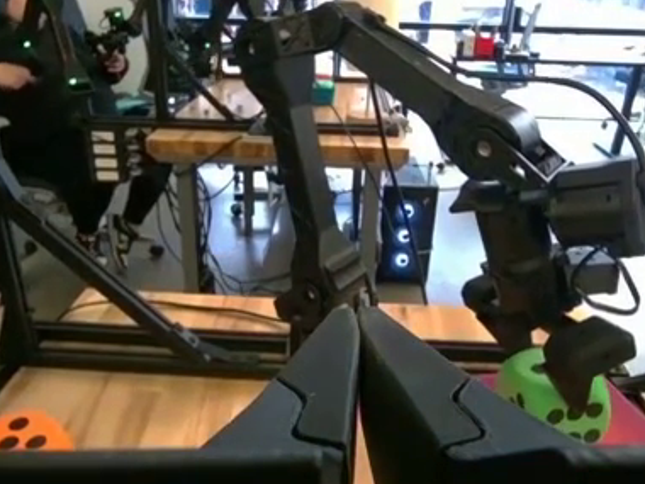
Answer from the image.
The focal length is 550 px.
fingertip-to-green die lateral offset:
right: 172 millimetres
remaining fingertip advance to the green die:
311 millimetres
